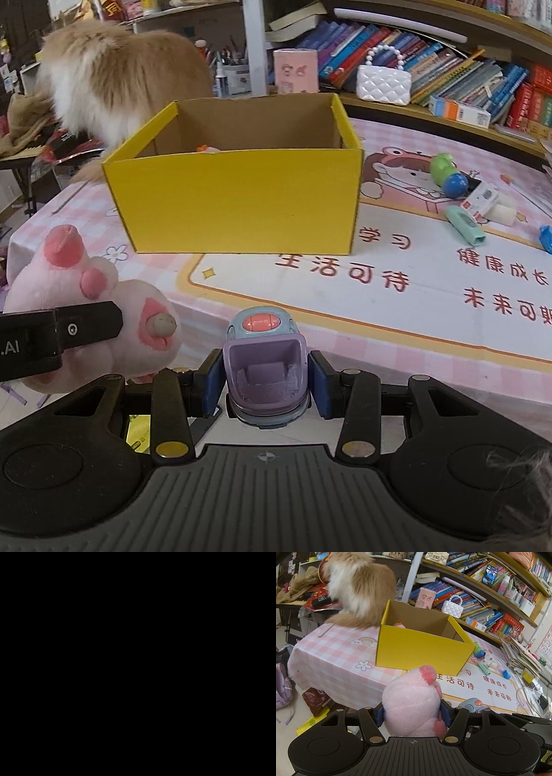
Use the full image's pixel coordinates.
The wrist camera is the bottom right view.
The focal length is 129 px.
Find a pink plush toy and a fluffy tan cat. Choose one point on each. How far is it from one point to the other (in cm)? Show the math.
Pink plush toy: pixel (410, 703), depth ≈ 11.4 cm
Fluffy tan cat: pixel (358, 586), depth ≈ 35.4 cm
Gap across the image ≈ 38.4 cm
Depth gap = 35.4 - 11.4 = 24.0 cm
Straight-line distance = √(gap across the image² + depth gap²) = √(38.4² + 24.0²) = 45.3 cm
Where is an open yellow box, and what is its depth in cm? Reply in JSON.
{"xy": [420, 653], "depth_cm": 31.6}
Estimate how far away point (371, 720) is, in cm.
8.0
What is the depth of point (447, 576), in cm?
63.3
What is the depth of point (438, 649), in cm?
31.0
